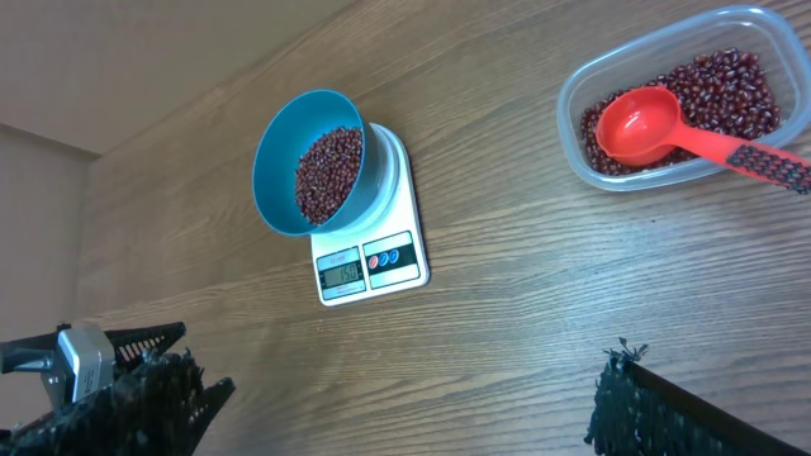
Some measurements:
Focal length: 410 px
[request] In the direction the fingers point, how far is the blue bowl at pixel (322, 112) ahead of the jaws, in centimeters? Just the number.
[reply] 43.5
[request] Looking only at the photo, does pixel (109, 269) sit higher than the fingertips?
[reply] Yes
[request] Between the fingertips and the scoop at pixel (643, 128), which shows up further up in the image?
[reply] The scoop at pixel (643, 128)
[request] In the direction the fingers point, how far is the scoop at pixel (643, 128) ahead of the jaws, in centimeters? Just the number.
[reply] 28.5
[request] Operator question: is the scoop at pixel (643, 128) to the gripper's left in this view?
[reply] No
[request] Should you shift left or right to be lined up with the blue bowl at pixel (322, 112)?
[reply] left
